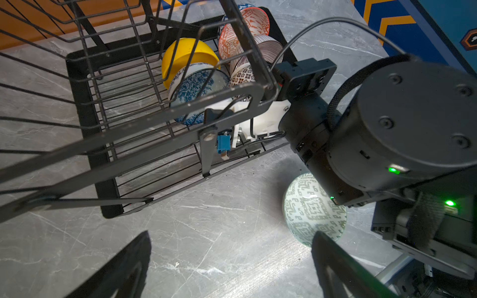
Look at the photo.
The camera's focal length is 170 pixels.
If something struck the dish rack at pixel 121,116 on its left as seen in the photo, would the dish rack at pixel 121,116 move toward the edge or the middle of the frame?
The middle
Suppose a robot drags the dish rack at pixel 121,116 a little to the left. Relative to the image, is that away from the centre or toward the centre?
Away from the centre
